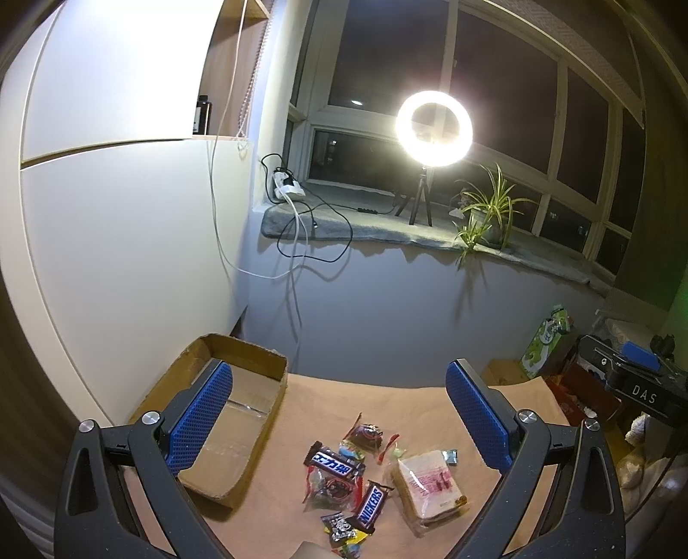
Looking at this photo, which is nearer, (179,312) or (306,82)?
(179,312)

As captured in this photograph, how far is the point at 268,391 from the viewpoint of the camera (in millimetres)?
391

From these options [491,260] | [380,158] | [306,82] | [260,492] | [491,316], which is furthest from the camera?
[380,158]

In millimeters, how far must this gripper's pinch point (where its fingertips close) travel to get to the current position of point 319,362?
823

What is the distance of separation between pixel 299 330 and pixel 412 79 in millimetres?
1369

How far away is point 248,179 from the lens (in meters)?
0.625

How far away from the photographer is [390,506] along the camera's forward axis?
24.9 centimetres

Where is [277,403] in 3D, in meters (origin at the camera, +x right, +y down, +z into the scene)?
(-0.089, 0.169, 0.350)

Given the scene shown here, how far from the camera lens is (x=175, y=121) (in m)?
0.264

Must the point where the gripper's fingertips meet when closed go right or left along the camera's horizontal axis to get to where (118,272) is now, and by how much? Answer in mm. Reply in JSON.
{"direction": "left", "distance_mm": 254}

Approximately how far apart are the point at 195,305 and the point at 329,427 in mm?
334

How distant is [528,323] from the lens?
82.8 centimetres

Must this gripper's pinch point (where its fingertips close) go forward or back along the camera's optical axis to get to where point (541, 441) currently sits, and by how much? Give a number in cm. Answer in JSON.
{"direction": "back", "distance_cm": 8.0}

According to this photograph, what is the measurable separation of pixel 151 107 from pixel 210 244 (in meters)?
0.318

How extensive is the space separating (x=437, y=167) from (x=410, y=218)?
20.6cm

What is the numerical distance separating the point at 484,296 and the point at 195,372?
33.02 inches

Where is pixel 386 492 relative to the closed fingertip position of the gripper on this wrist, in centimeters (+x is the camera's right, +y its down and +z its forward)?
(5.8, 22.0, 12.0)

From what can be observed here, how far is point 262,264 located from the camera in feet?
2.495

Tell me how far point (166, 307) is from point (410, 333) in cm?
72.3

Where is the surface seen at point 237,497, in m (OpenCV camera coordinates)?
(-0.117, 0.244, 0.218)

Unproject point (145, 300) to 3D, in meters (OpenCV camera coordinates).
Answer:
(-0.266, 0.020, 0.295)

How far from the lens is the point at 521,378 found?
32.51 inches

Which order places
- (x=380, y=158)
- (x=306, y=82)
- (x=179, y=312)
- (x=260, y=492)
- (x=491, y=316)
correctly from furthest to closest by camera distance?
1. (x=380, y=158)
2. (x=306, y=82)
3. (x=491, y=316)
4. (x=179, y=312)
5. (x=260, y=492)

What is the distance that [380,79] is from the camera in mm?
1075

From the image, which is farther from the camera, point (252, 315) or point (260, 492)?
point (252, 315)

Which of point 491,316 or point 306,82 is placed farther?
point 306,82

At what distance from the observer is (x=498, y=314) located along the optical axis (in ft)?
2.682
